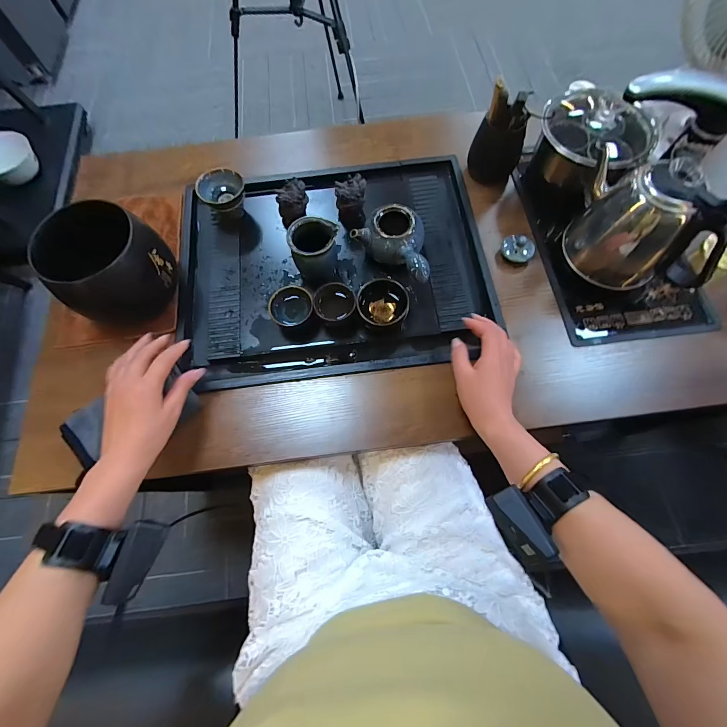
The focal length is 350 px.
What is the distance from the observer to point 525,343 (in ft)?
1.704

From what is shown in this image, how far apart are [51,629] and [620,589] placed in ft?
1.557

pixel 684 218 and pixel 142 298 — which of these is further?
pixel 142 298

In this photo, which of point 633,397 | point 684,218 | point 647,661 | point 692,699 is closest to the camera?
point 692,699

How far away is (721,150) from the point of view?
2.137ft

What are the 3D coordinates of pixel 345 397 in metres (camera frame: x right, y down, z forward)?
(-0.026, 0.048, 0.487)

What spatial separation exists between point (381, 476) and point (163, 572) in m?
0.789

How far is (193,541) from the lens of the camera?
939 millimetres

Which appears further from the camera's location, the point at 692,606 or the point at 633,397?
the point at 633,397

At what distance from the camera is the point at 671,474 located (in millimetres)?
1134

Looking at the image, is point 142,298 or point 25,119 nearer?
point 142,298

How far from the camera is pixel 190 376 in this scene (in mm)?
443

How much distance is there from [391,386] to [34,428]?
0.496 metres

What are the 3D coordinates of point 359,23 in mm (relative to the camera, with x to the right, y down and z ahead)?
(-21, -1710, 1739)

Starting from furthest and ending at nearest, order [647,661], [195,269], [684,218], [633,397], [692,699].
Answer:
[195,269] → [633,397] → [684,218] → [647,661] → [692,699]

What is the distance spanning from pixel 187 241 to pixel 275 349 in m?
0.250

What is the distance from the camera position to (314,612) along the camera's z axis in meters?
0.426

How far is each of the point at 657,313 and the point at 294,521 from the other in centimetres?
61.3

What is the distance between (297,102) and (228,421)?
1.646 meters

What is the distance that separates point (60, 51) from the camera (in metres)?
1.648

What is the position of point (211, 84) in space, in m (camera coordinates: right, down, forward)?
(-0.733, -1.349, 1.670)

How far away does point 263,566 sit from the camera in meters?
0.464

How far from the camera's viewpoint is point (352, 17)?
1764mm
